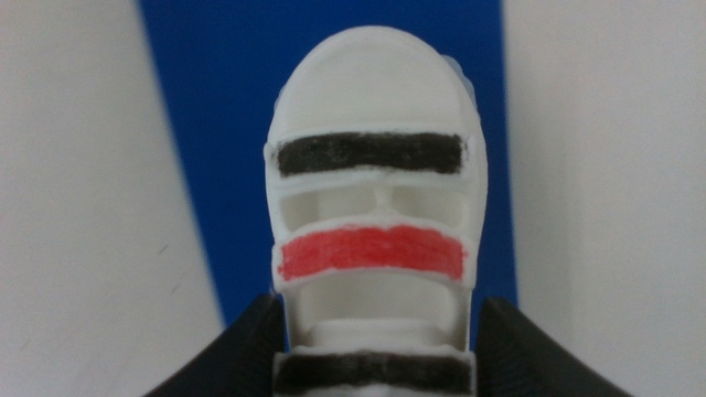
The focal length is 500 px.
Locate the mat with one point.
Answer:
[222, 110]

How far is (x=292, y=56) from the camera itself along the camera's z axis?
14.3cm

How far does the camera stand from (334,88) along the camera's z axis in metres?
0.113

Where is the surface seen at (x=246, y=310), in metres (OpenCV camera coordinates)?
(-0.023, 0.024, 0.105)

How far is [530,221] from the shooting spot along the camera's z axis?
0.547ft

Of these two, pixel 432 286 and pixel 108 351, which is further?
pixel 108 351

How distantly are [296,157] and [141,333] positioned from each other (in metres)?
0.097

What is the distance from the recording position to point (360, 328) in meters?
0.104

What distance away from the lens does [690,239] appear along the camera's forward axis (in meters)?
0.173

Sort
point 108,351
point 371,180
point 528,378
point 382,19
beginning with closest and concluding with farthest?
point 528,378 → point 371,180 → point 382,19 → point 108,351

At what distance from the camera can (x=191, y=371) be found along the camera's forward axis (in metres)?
0.082

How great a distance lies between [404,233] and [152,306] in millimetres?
101

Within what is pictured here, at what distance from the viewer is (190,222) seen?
0.515 feet

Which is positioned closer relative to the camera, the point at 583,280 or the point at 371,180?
the point at 371,180

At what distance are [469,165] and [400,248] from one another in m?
0.024

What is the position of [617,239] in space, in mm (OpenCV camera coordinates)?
(90, 14, 171)

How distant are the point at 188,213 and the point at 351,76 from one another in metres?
0.074

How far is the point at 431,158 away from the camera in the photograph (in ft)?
0.354

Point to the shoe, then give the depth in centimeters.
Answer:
(370,199), 10.8 centimeters
